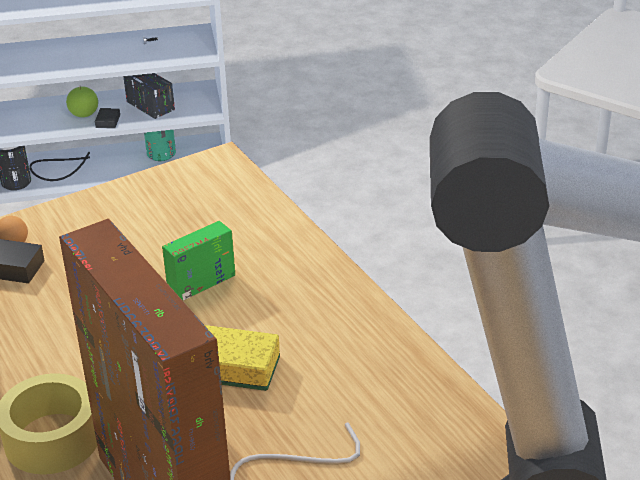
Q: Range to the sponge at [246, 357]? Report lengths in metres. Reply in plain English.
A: Seen from the camera, the sponge at [246, 357] lies at a depth of 1.42 m.
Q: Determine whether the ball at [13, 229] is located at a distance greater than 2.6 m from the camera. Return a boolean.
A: False
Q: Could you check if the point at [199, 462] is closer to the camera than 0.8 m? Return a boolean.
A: False
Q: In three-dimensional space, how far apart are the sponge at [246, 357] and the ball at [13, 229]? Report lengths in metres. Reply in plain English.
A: The sponge at [246, 357] and the ball at [13, 229] sit about 0.40 m from each other.
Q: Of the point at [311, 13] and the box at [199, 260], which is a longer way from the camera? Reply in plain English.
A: For the point at [311, 13] versus the box at [199, 260], the deeper object is the point at [311, 13].
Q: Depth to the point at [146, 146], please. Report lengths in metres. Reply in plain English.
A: The distance between the lens and the point at [146, 146] is 3.34 m.
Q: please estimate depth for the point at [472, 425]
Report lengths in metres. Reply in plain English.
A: Relative to the camera, the point at [472, 425] sits at a depth of 1.37 m.
